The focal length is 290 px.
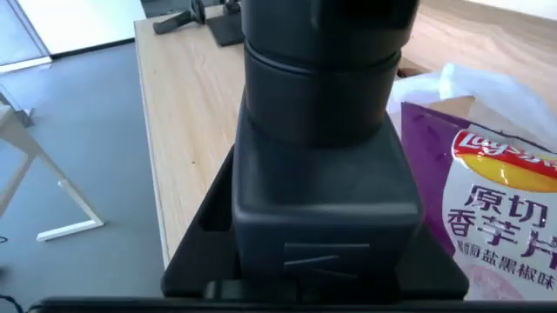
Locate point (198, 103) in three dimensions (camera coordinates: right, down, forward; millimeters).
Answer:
(-138, -94, 510)

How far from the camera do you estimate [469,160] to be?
17.5 centimetres

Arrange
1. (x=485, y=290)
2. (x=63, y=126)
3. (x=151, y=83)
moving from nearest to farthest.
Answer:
(x=485, y=290) → (x=151, y=83) → (x=63, y=126)

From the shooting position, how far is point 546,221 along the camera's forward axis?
14.2 centimetres

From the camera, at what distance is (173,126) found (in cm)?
45.9

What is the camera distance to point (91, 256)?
132.0 cm

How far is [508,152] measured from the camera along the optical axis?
0.172 m

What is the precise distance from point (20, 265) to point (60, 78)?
2194mm

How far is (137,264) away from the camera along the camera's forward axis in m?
1.263

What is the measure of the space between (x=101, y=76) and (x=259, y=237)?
3.292 metres

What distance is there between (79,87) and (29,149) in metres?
1.999

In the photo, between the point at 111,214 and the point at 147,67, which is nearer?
the point at 147,67

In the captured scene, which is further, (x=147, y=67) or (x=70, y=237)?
(x=70, y=237)

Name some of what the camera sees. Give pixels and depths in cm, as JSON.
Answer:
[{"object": "bottle", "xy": [318, 182], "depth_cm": 6.2}, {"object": "chip bag", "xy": [492, 209], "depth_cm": 15.2}]

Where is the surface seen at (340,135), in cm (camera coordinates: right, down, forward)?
(1.5, -0.5, 6.5)

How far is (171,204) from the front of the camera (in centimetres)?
33.5

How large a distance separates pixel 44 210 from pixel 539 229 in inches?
79.02

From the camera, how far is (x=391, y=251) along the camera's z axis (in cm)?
6.3
